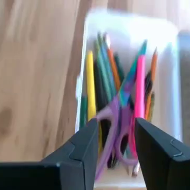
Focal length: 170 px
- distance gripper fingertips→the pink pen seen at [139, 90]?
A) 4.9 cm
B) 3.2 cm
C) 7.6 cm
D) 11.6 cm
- D
